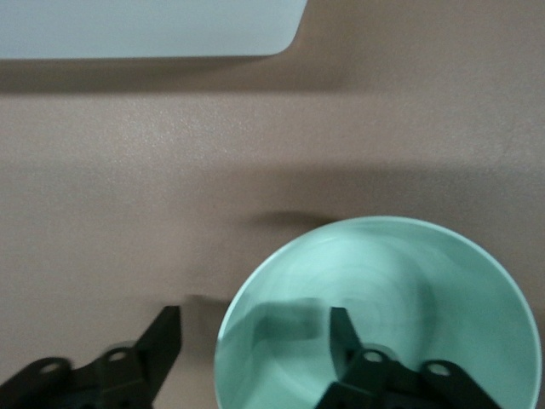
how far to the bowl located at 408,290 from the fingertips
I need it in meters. I'd put it at 0.078 m.
